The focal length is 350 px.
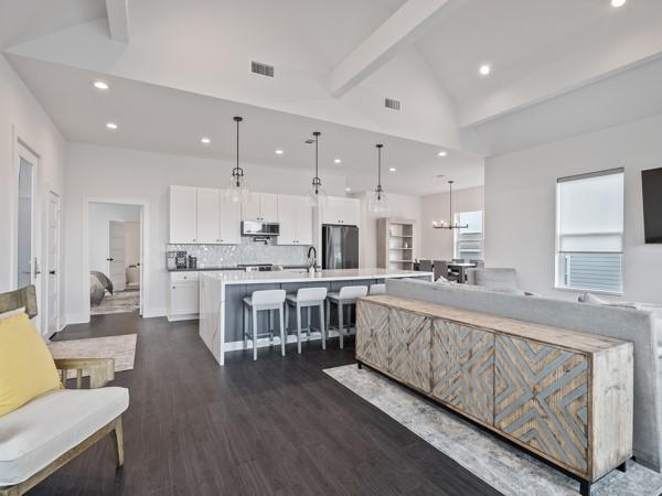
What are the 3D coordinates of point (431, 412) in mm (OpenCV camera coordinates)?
(757, 1237, 2604)

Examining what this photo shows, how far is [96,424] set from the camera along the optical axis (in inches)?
68.3

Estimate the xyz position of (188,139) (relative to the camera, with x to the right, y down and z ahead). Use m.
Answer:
(-2.19, -1.67, 5.32)

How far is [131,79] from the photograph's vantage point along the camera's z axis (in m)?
3.40

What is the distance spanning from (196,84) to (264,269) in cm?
371

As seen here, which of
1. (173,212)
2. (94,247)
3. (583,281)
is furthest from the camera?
(94,247)

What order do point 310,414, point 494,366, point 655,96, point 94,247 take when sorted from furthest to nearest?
point 94,247 → point 655,96 → point 310,414 → point 494,366

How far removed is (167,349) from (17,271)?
1698 mm

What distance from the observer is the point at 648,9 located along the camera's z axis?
348 cm

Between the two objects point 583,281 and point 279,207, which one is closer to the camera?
point 583,281

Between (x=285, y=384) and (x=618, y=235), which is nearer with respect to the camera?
(x=285, y=384)

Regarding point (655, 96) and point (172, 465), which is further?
point (655, 96)

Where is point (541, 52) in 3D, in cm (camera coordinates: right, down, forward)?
(263, -245, 434)

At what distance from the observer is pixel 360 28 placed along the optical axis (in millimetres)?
4230

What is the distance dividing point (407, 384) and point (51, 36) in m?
4.36

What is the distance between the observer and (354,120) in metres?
4.68

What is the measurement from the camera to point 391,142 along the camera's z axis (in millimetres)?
5391

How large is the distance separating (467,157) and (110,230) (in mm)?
9333

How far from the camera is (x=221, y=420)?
8.32 feet

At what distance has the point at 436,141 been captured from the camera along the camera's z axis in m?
5.47

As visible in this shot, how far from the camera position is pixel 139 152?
6020 mm

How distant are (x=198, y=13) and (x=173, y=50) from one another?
1.55 ft

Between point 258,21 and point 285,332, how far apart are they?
12.0 ft
